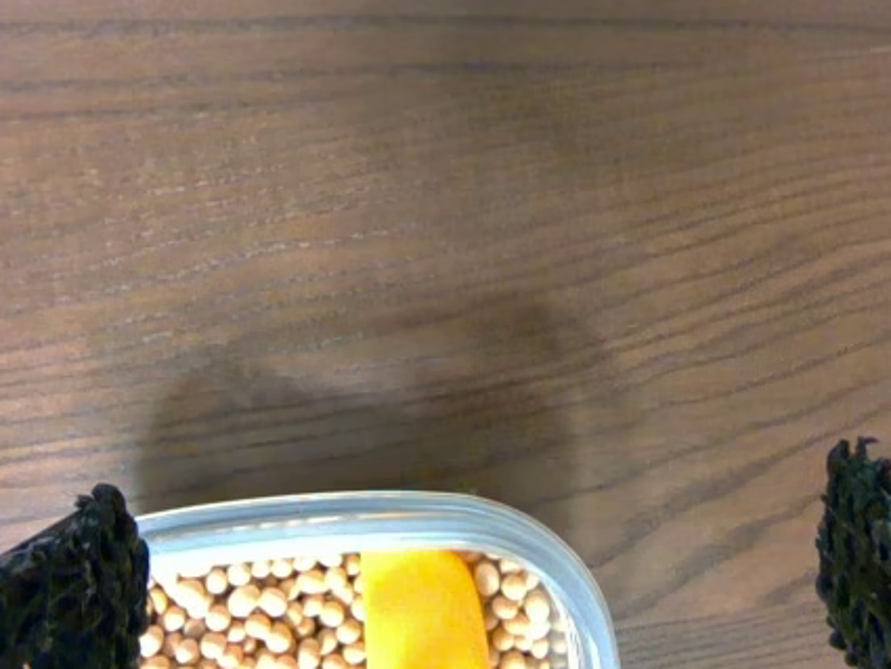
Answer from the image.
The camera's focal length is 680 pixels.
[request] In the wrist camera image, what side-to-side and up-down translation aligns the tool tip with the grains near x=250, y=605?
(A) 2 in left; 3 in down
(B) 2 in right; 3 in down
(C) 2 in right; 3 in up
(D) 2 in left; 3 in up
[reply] (A) 2 in left; 3 in down
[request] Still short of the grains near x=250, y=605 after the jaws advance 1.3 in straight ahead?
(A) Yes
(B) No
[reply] (A) Yes
